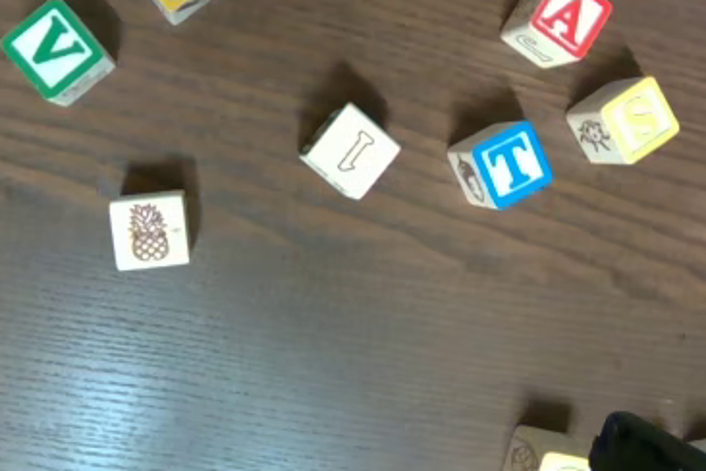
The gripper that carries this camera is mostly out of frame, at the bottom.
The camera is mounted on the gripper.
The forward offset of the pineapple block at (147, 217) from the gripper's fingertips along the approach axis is 16cm.
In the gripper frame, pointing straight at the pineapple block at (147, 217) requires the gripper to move down.
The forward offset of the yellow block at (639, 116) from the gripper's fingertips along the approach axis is 20cm.
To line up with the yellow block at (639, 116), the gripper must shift right.
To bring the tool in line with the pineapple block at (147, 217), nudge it left.
